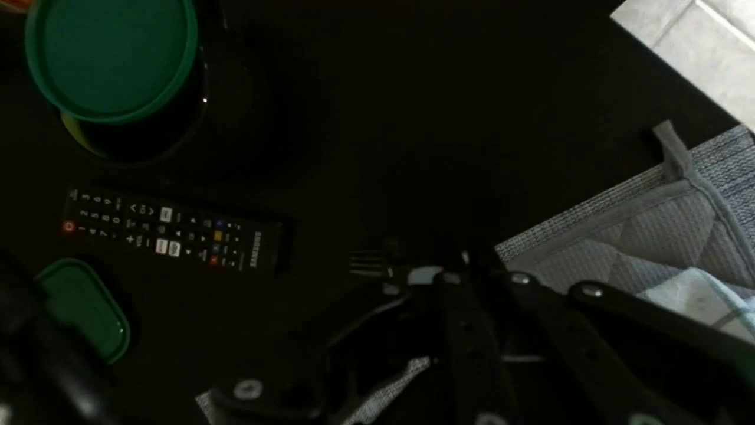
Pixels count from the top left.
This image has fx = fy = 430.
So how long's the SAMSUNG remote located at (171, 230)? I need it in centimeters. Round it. ~16 cm.
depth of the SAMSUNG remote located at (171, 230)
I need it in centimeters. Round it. ~31 cm.
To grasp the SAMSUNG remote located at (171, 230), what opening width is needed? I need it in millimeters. ~40 mm.
